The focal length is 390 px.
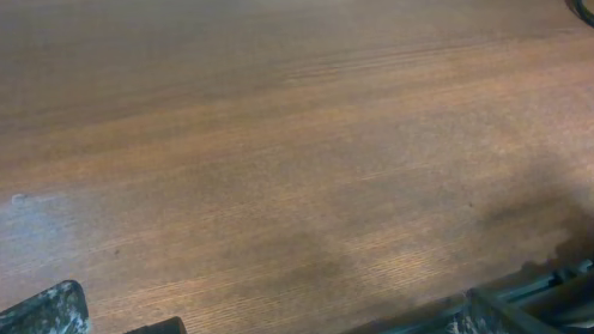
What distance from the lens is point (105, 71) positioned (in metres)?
0.511

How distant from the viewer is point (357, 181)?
1.437 feet

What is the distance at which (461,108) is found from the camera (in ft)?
1.715

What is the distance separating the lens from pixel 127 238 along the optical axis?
1.227ft

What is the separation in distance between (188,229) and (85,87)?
0.835 feet

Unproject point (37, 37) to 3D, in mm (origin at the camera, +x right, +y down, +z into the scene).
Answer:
(-373, -186, 541)

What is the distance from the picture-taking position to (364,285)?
368 mm

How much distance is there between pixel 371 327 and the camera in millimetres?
346

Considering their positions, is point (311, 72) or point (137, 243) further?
point (311, 72)

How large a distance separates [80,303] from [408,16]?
66.3cm

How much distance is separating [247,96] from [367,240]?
0.239 metres

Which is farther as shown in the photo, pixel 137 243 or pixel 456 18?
pixel 456 18

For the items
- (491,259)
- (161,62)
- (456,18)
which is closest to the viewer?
(491,259)

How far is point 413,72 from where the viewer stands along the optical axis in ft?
1.833

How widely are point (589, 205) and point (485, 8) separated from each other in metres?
0.388

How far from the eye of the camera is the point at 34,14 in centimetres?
57.0

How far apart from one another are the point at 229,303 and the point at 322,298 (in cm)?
8.5

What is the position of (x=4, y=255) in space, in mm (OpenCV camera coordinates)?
(-276, 84, 352)

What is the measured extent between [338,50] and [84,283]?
440mm

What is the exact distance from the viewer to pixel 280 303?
0.351 m

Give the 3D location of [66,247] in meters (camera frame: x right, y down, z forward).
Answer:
(-0.222, 0.077, 0.363)

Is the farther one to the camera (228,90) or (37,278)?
(228,90)

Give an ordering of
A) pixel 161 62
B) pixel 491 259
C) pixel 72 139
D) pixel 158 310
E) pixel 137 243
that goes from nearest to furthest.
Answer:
pixel 158 310 → pixel 137 243 → pixel 491 259 → pixel 72 139 → pixel 161 62
